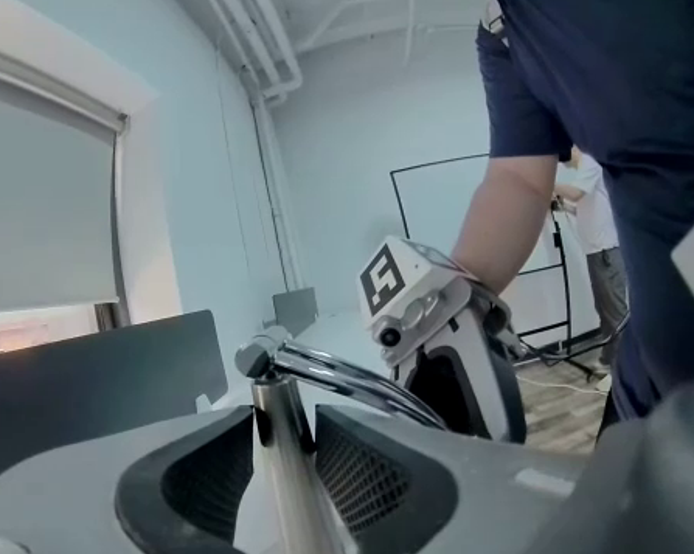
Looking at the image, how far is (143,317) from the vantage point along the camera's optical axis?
52.7 centimetres

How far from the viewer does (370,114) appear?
1.939 meters

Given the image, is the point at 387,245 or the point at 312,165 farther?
the point at 312,165

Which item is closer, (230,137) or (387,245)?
(387,245)

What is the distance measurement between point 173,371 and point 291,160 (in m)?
1.955

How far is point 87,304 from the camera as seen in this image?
0.399 metres

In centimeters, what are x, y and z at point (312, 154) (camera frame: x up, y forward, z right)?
(106.9, 190.7, -26.2)

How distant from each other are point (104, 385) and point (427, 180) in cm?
195.8

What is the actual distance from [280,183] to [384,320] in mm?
1751

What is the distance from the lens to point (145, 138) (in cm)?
53.5

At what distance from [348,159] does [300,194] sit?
20.26 inches

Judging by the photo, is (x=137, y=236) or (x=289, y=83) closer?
(x=137, y=236)

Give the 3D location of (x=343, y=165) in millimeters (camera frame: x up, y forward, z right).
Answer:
(947, 1914, -3)

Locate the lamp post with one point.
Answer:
[300,529]

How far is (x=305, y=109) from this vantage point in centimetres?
191.9

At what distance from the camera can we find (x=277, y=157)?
1.752 m

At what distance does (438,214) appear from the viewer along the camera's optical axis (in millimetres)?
1675

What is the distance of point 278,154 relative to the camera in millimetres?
1816
